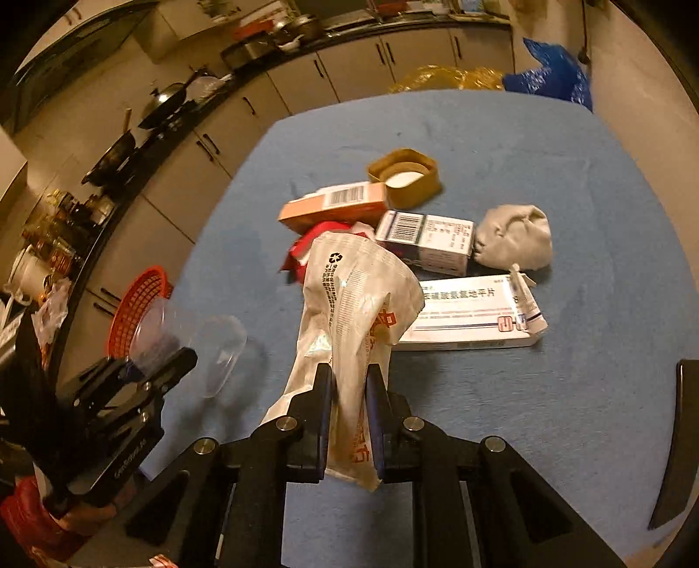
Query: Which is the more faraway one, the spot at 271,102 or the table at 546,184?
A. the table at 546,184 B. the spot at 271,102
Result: B
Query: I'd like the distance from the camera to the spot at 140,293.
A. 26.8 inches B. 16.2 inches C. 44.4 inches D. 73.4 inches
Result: B
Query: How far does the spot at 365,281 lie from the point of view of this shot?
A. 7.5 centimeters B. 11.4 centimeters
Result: B
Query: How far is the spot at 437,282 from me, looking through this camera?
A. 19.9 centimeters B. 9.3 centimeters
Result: A
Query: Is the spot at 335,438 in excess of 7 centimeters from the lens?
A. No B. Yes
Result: B
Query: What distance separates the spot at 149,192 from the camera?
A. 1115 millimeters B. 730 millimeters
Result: B
